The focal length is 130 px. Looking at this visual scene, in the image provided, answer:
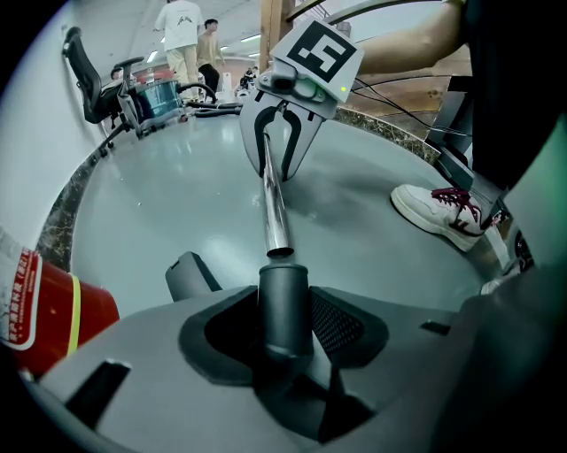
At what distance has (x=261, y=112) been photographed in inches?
5.47

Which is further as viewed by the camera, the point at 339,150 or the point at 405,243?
the point at 339,150

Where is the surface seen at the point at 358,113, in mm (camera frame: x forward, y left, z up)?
(659, -489, 722)

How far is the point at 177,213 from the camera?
19.3 cm

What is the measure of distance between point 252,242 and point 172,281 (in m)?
0.106

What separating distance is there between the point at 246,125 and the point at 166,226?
0.195 m

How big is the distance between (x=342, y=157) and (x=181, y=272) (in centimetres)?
46.5

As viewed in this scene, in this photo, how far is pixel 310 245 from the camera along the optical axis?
17.7 centimetres

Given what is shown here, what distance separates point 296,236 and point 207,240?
0.404 feet

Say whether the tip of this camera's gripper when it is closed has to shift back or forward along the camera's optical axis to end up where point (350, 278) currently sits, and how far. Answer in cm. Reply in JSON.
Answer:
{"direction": "forward", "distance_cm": 4.1}

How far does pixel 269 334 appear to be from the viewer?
0.073 m

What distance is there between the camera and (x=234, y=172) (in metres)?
0.272

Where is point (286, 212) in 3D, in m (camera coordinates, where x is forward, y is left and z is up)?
(0.210, -0.005, 0.017)

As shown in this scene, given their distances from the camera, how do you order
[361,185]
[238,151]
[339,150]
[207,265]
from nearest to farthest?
[207,265]
[361,185]
[238,151]
[339,150]

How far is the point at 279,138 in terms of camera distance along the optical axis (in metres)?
0.425

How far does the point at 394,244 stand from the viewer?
0.185m

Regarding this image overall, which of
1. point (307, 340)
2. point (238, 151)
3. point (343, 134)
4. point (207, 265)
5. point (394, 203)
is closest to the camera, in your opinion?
point (307, 340)

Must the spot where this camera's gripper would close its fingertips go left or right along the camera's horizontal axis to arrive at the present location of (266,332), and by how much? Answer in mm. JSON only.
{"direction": "left", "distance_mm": 20}

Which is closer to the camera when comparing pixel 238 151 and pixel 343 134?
pixel 238 151

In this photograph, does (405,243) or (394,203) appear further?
(394,203)

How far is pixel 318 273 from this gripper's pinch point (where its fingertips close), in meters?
0.056

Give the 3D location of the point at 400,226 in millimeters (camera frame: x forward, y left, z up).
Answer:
(211, -226, -7)

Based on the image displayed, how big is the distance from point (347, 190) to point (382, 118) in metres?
0.839

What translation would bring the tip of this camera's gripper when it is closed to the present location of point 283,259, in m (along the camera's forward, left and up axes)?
(0.051, 0.008, 0.009)

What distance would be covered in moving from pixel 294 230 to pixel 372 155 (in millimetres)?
488

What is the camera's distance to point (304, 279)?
9.9cm

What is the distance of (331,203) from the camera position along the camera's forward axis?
233mm
